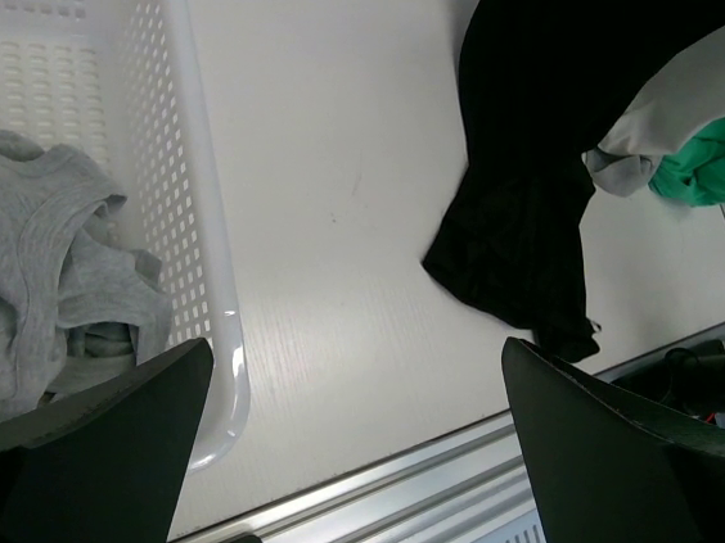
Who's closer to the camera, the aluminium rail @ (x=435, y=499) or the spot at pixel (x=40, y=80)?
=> the spot at pixel (x=40, y=80)
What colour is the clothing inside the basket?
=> The clothing in the basket is grey.
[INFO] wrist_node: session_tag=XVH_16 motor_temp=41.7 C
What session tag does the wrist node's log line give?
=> The session tag in the log line is XVH_16.
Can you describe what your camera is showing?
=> My camera shows a white table with a white plastic basket holding grey clothing on the left, black, light grey and green fabric on the right, a metal rail along the table's edge, and my dark gripper fingers in the foreground.
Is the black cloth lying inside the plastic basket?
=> No, the black cloth is lying on the white table surface, outside the basket.
